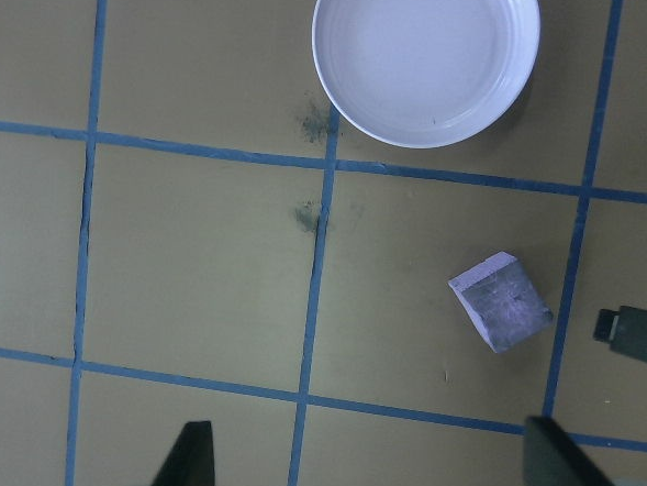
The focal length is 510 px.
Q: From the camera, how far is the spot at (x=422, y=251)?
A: ~487 millimeters.
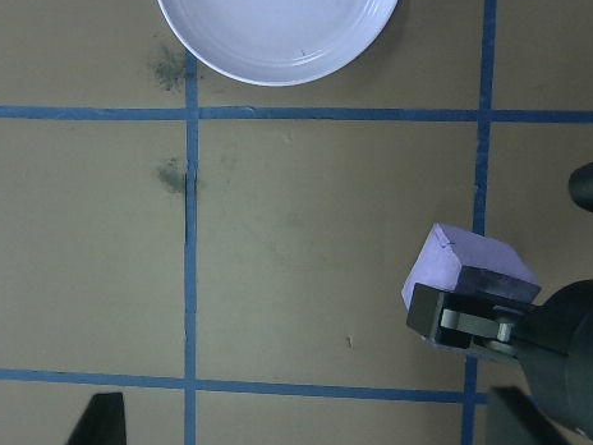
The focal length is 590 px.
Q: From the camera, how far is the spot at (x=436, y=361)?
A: ~513 millimeters.
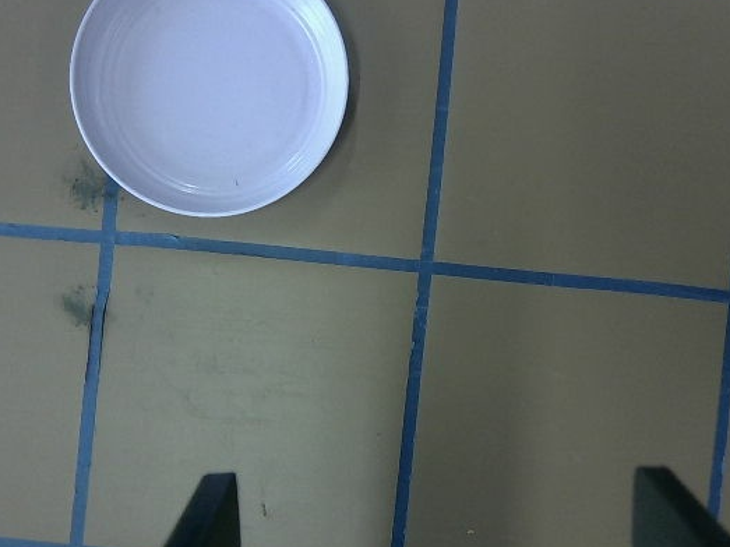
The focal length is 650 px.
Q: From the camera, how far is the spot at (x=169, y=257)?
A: ~487 millimeters.
